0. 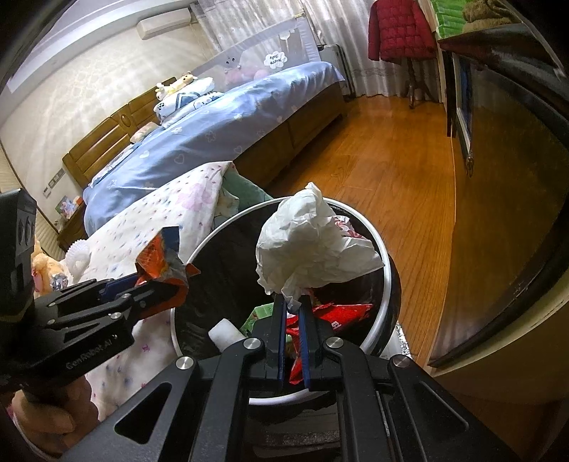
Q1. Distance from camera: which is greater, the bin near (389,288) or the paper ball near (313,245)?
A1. the bin

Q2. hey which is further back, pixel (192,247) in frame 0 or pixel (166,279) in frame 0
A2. pixel (192,247) in frame 0

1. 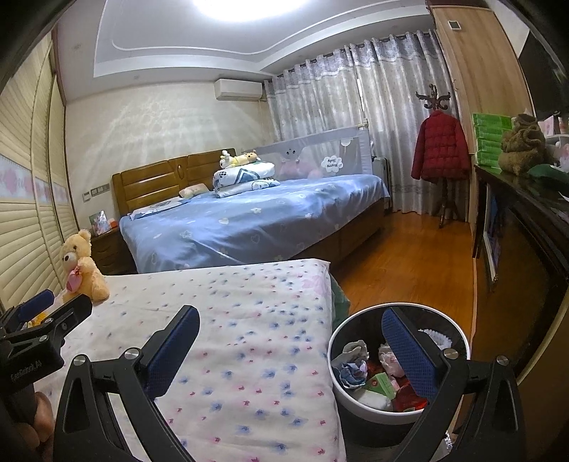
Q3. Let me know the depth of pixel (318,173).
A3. 2.133 m

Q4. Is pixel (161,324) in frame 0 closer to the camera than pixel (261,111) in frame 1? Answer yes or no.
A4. yes

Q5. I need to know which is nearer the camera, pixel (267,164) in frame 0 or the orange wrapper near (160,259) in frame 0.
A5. the orange wrapper near (160,259) in frame 0

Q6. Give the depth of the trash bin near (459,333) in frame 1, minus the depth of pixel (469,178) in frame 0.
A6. -0.099 m

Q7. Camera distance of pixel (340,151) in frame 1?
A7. 1.892 m

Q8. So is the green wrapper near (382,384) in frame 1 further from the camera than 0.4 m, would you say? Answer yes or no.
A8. no

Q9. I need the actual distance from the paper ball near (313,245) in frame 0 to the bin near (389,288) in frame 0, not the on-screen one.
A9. 0.063 m

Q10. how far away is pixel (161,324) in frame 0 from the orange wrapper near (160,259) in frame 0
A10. 0.078 m

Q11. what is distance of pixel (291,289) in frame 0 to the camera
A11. 0.111 m

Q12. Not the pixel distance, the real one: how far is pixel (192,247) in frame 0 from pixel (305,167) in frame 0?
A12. 1.033 m

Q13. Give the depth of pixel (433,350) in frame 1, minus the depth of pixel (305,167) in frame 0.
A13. -1.085 m

